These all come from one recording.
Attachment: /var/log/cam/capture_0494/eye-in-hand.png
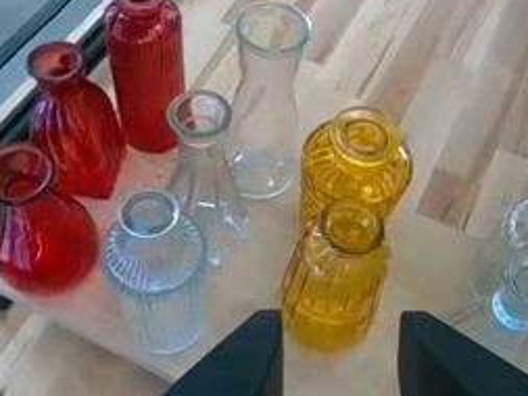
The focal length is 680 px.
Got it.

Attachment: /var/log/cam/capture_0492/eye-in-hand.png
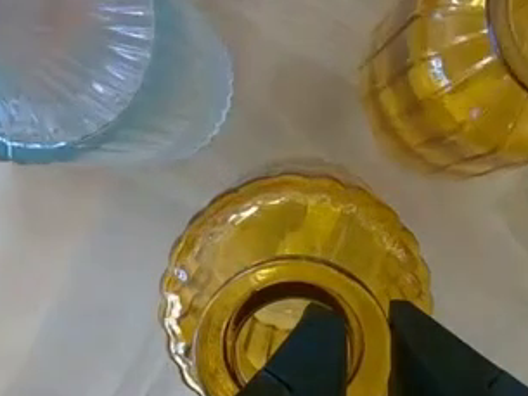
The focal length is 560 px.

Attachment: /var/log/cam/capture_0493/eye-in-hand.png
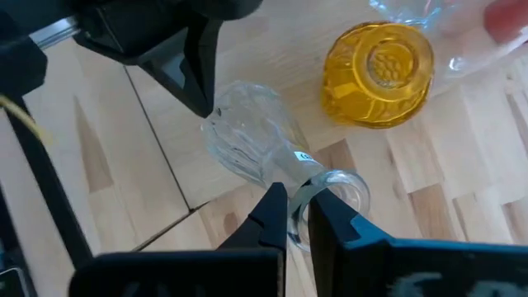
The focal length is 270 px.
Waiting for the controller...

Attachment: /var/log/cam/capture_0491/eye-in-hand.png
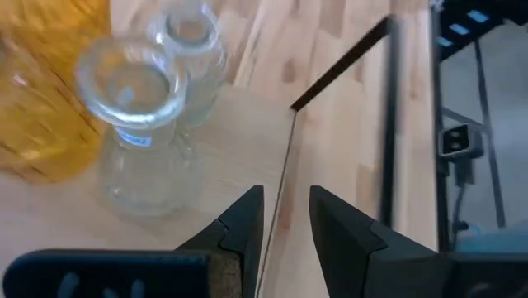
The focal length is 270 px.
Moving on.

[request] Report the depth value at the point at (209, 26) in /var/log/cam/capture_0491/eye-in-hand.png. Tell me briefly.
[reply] That's 0.166 m.
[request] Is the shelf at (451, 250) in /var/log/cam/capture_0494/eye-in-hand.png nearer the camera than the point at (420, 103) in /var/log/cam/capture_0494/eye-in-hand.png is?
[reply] Yes
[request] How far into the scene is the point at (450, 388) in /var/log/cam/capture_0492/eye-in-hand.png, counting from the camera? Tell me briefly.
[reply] The camera is 0.068 m from the point at (450, 388) in /var/log/cam/capture_0492/eye-in-hand.png.
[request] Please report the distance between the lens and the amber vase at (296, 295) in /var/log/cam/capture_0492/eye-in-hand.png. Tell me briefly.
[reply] 0.106 m or so.
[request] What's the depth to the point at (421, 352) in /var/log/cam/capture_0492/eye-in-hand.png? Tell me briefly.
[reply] 0.079 m, roughly.
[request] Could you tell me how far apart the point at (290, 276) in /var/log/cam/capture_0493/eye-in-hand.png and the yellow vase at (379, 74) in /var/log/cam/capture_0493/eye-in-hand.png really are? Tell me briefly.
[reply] My estimate is 0.241 m.
